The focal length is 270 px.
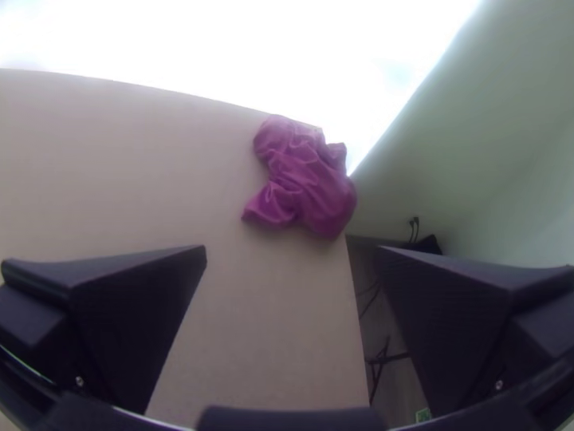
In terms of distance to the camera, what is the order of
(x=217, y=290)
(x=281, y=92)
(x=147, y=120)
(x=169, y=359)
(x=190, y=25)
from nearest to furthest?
(x=169, y=359) → (x=217, y=290) → (x=147, y=120) → (x=190, y=25) → (x=281, y=92)

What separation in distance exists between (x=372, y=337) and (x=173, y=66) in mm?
1483

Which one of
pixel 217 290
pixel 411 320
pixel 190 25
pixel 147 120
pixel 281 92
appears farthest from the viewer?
pixel 281 92

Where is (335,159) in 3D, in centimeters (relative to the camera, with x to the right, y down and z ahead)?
(8.6, -9.9, 47.6)

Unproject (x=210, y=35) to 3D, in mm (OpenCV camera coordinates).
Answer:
(-215, -481, 605)

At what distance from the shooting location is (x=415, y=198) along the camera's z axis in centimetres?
126.1

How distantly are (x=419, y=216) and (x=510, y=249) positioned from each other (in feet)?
1.920

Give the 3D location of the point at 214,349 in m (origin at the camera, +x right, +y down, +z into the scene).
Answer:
(-0.090, 0.168, 0.304)

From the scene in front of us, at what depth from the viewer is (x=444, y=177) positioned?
112.8 centimetres

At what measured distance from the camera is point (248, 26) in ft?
1.951

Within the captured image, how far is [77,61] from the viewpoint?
588 millimetres

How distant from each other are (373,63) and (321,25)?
0.195 m

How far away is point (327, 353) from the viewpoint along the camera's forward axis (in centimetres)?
35.1

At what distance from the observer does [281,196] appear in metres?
0.422

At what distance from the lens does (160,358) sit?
0.242ft

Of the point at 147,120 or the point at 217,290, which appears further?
the point at 147,120

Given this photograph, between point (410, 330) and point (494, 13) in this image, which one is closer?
point (410, 330)

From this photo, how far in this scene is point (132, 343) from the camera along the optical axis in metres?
0.060

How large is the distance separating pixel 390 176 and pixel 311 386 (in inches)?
39.03

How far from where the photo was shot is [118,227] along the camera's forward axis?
33.5cm

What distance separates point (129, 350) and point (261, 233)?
36.3cm

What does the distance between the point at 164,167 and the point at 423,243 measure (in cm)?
161.7

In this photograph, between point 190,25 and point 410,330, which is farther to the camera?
point 190,25
